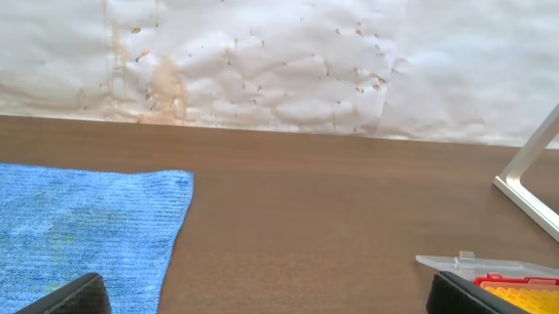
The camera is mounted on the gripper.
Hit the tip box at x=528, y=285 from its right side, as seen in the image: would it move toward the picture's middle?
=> Yes.
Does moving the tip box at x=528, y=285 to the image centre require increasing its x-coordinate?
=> No.
